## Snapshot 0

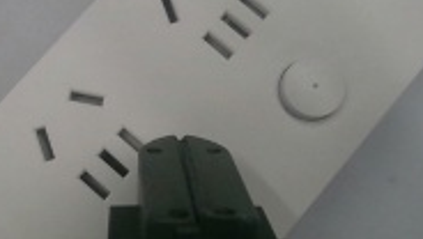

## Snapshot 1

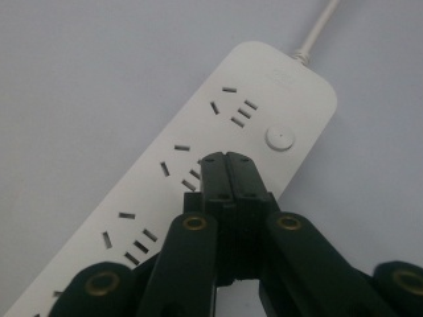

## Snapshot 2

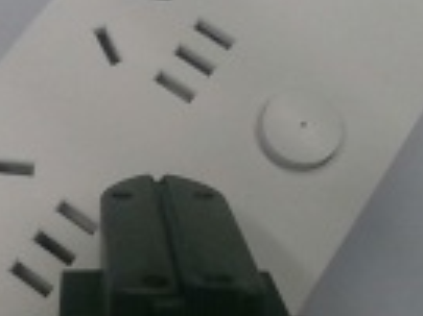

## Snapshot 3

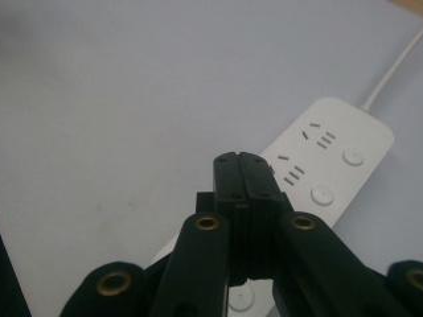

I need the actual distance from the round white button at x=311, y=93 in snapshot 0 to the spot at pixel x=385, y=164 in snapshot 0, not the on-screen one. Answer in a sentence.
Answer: The vector from the round white button at x=311, y=93 in snapshot 0 to the spot at pixel x=385, y=164 in snapshot 0 has a length of 4.9 centimeters.
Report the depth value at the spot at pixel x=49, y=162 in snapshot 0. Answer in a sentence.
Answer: The distance between the lens and the spot at pixel x=49, y=162 in snapshot 0 is 10.5 centimeters.
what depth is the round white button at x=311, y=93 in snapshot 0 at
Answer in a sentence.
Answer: From where the picture was taken, the round white button at x=311, y=93 in snapshot 0 is about 11.7 centimeters away.
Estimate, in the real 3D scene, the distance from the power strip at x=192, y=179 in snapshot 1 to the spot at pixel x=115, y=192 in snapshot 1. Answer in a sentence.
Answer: The distance separating the power strip at x=192, y=179 in snapshot 1 and the spot at pixel x=115, y=192 in snapshot 1 is roughly 3.7 centimeters.
